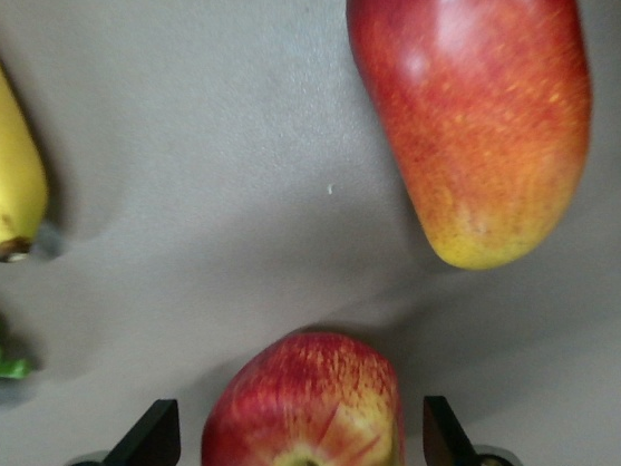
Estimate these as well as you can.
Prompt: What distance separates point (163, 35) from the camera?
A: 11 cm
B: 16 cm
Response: B

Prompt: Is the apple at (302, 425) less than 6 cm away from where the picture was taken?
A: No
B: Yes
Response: A

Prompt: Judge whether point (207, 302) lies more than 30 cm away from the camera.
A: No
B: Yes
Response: A

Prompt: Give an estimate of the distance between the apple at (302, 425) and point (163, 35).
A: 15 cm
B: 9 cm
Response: A

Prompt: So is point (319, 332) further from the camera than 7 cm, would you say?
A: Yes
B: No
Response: A

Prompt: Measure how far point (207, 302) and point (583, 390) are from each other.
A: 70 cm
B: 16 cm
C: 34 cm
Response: B

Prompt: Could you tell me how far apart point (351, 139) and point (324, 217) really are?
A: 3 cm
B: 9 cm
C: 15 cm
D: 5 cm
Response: A

